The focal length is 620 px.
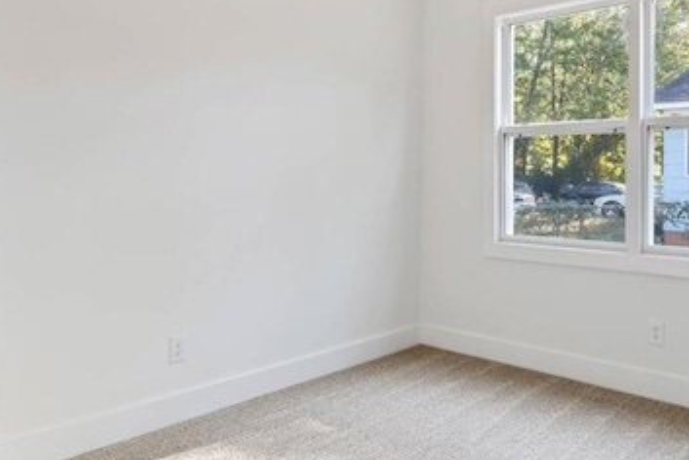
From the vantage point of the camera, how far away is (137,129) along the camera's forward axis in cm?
295

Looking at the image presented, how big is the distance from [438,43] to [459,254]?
1.45 metres

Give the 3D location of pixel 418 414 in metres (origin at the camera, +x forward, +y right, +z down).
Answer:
(3.14, 0.38, 0.91)

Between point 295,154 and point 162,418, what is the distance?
1.48 metres

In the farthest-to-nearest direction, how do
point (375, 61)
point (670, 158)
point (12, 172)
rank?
1. point (375, 61)
2. point (670, 158)
3. point (12, 172)

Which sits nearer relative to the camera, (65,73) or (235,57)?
(65,73)

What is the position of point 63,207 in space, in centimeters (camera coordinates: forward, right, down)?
(277, -115, -11)

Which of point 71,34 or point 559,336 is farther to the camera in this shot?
point 559,336

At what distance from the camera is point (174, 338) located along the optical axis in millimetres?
3157

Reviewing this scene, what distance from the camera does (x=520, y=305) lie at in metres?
3.77

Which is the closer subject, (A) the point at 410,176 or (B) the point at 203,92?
(B) the point at 203,92

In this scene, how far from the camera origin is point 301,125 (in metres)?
3.57

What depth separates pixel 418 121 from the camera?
4246 millimetres

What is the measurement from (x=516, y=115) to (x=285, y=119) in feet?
4.85

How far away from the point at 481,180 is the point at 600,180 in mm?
780

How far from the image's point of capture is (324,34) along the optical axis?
363cm

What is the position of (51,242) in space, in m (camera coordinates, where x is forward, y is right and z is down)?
(2.75, -1.18, 0.04)

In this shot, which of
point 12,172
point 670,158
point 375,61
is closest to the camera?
point 12,172

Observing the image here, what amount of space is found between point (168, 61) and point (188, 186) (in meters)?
0.60

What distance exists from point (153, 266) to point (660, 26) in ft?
9.45

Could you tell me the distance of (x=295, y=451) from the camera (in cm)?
281

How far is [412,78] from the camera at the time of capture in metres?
4.18

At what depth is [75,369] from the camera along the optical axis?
2864mm
